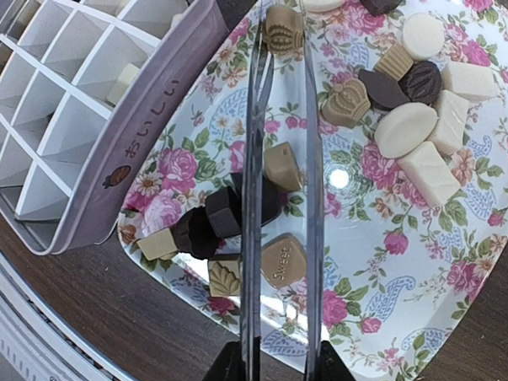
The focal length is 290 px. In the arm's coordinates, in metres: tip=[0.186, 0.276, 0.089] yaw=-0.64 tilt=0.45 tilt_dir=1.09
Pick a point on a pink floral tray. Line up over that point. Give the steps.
Pink floral tray: at (409, 265)
Where the gripper would land: (287, 295)
Offset right in the picture ≈ 0.074 m
Offset up in the picture ≈ 0.016 m
Picture right, in the arm's axes = (cos(yaw), sin(yaw)) = (cos(-0.64), sin(-0.64)) = (0.802, -0.597)
Picture up, in the arm's axes = (-sin(yaw), cos(yaw)) = (0.597, 0.802)
Move = offset right × picture right + offset up × picture up = 0.074 × (0.802, -0.597) + 0.016 × (0.597, 0.802) = (0.069, -0.031) m
Goal = tip + move = (0.186, 0.276) + (0.069, -0.031) = (0.255, 0.245) m
Distance to move = √(0.069² + (-0.031)²) = 0.076 m
Lined up to begin with (within 0.02 m)? 0.076 ≥ 0.02, so no
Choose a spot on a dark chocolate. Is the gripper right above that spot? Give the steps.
Dark chocolate: at (419, 83)
Where the gripper would land: (287, 295)
Offset right in the picture ≈ 0.081 m
Offset up in the picture ≈ 0.121 m
Picture right, in the arm's axes = (cos(yaw), sin(yaw)) = (cos(-0.64), sin(-0.64)) = (0.802, -0.597)
Picture up, in the arm's axes = (-sin(yaw), cos(yaw)) = (0.597, 0.802)
Move = offset right × picture right + offset up × picture up = 0.081 × (0.802, -0.597) + 0.121 × (0.597, 0.802) = (0.137, 0.049) m
Goal = tip + move = (0.186, 0.276) + (0.137, 0.049) = (0.323, 0.325) m
Distance to move = √(0.137² + 0.049²) = 0.145 m
Lined up (within 0.02 m)? 0.145 ≥ 0.02, so no
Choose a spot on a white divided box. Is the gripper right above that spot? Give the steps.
White divided box: at (66, 50)
Where the gripper would land: (287, 295)
Offset right in the picture ≈ -0.140 m
Offset up in the picture ≈ 0.159 m
Picture right, in the arm's axes = (cos(yaw), sin(yaw)) = (cos(-0.64), sin(-0.64)) = (0.802, -0.597)
Picture up, in the arm's axes = (-sin(yaw), cos(yaw)) = (0.597, 0.802)
Move = offset right × picture right + offset up × picture up = -0.140 × (0.802, -0.597) + 0.159 × (0.597, 0.802) = (-0.017, 0.211) m
Goal = tip + move = (0.186, 0.276) + (-0.017, 0.211) = (0.169, 0.487) m
Distance to move = √((-0.017)² + 0.211²) = 0.212 m
Lined up (within 0.02 m)? 0.212 ≥ 0.02, so no
